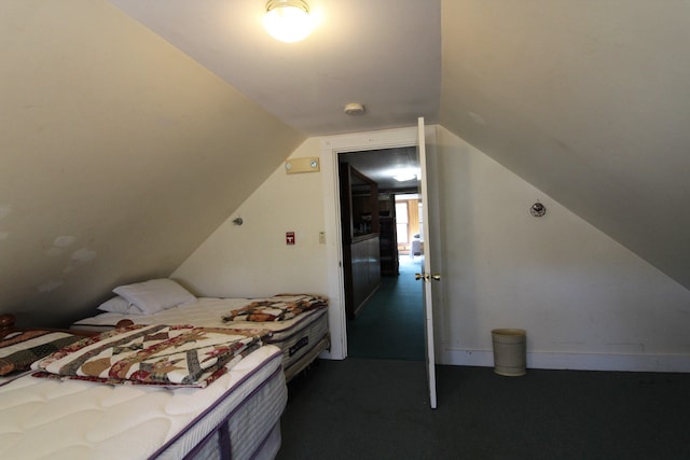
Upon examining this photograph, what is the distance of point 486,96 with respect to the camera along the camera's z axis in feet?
6.31

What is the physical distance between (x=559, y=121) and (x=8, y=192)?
2608 mm

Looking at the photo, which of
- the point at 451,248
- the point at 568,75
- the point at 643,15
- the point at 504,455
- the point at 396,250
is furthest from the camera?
the point at 396,250

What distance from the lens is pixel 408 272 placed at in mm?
8672

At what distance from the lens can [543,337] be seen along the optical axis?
2.88 meters

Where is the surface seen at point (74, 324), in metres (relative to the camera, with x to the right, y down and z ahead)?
(-2.18, 0.77, 2.79)

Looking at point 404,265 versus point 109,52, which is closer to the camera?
point 109,52

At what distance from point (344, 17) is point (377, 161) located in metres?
3.55

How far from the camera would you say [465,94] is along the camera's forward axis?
211 centimetres

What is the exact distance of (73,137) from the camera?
1642mm

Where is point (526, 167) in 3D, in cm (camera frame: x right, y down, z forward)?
(133, -46, 253)

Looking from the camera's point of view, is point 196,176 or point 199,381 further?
point 196,176

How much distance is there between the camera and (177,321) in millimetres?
2723

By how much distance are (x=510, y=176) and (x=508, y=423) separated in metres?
1.85

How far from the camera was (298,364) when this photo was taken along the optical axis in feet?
8.54

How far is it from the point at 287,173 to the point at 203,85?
4.80 feet

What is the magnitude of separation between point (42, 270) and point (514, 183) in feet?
11.5

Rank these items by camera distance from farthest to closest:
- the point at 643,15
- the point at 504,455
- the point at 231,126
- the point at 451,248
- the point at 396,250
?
the point at 396,250, the point at 451,248, the point at 231,126, the point at 504,455, the point at 643,15

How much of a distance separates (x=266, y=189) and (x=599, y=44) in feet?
9.24

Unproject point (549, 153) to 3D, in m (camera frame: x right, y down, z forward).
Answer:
(1.21, -0.45, 2.04)

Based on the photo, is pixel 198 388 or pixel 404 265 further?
pixel 404 265

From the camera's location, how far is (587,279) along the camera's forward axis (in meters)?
2.80

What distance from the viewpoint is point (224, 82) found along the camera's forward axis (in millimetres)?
2025
